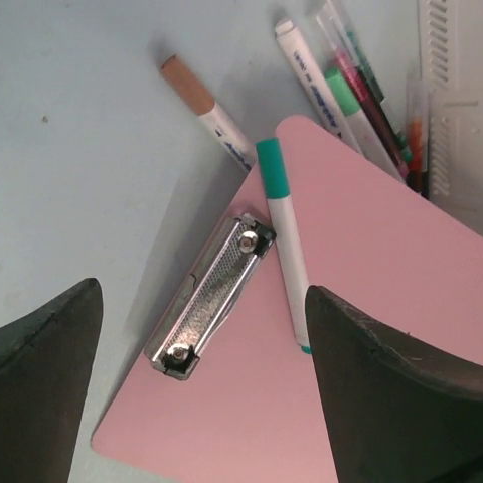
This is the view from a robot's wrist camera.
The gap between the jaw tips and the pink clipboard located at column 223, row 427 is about 14.0 centimetres.
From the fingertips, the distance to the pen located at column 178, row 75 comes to 11.8 centimetres.
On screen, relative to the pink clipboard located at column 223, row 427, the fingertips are higher.
